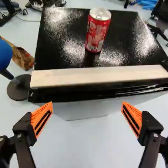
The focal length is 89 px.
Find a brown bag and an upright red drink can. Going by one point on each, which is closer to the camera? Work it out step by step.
Brown bag: at (20, 56), depth: about 92.9 cm
Upright red drink can: at (98, 30), depth: about 23.3 cm
Compare the depths: 23.3 < 92.9
Closer to the camera: upright red drink can
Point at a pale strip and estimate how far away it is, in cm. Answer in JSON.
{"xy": [97, 76], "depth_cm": 25.8}
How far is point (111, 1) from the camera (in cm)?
219.7
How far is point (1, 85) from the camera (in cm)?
102.2
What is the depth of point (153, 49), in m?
0.336
